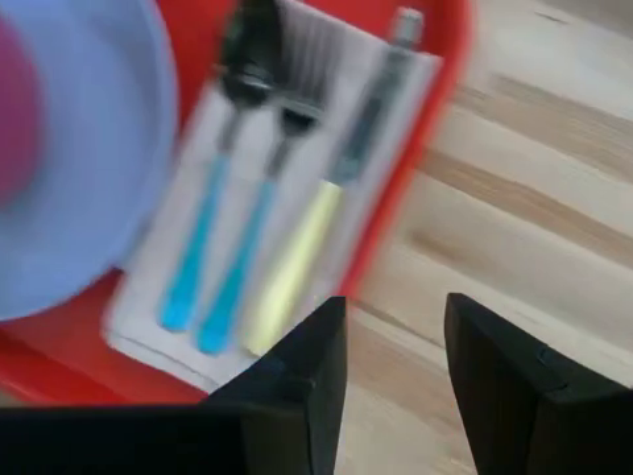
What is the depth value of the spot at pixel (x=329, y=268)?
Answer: Around 23.6 cm.
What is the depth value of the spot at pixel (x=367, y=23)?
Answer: Around 24.7 cm.
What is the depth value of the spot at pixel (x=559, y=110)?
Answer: Around 23.0 cm.
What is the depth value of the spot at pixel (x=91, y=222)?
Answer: Around 28.0 cm.
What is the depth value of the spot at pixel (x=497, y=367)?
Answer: Around 6.9 cm.
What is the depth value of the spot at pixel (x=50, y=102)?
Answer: Around 28.1 cm.
